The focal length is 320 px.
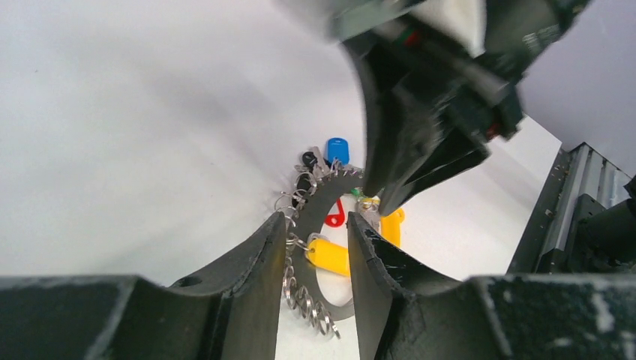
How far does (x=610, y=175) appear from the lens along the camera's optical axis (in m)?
0.585

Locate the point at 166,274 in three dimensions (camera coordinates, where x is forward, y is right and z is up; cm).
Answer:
(21.0, -10.0, -6.0)

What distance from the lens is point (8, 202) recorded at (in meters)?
0.202

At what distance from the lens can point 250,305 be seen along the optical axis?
71 mm

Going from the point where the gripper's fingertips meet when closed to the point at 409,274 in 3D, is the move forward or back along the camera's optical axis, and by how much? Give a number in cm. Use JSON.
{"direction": "back", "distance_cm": 7.1}

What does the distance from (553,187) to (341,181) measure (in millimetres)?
401

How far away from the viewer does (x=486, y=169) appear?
442mm

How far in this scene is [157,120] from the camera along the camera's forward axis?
285 mm

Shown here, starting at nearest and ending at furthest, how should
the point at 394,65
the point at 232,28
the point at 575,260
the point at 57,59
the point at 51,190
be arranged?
1. the point at 394,65
2. the point at 51,190
3. the point at 57,59
4. the point at 575,260
5. the point at 232,28

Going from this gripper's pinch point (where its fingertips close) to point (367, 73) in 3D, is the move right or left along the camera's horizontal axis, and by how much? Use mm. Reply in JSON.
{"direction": "right", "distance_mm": 25}

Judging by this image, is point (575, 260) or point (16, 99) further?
point (575, 260)

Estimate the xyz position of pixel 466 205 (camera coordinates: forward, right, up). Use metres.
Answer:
(0.375, 0.169, -0.027)

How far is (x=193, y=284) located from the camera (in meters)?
0.070

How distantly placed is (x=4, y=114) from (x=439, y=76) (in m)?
0.301

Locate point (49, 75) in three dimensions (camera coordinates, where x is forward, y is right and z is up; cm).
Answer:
(27.2, -23.1, 9.1)

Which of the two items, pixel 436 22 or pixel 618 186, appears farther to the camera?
pixel 618 186

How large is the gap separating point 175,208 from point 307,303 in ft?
0.394

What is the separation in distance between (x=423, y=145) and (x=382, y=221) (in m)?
0.155

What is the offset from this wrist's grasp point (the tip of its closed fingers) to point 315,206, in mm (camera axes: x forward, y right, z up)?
(133, -3, -4)

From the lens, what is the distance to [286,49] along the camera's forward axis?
0.441 metres

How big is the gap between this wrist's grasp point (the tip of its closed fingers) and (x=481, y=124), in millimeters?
97

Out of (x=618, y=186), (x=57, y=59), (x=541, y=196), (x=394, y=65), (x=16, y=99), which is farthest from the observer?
(x=618, y=186)

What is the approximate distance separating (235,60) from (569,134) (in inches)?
25.78

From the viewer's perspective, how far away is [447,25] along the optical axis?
0.404 ft

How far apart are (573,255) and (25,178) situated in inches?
20.79

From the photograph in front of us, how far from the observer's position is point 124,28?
13.57 inches

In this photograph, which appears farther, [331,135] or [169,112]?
[331,135]
